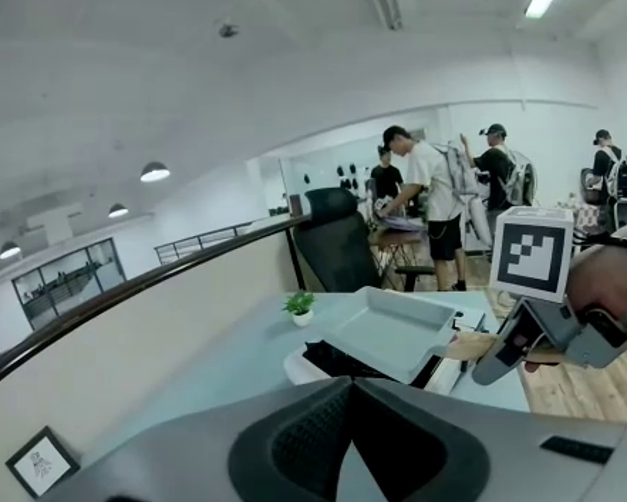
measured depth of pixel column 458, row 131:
2.3 m
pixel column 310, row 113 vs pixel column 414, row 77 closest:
pixel column 414, row 77
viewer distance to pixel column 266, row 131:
3.4 m
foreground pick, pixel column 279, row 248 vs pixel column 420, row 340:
pixel column 420, row 340
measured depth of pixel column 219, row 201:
4.7 m
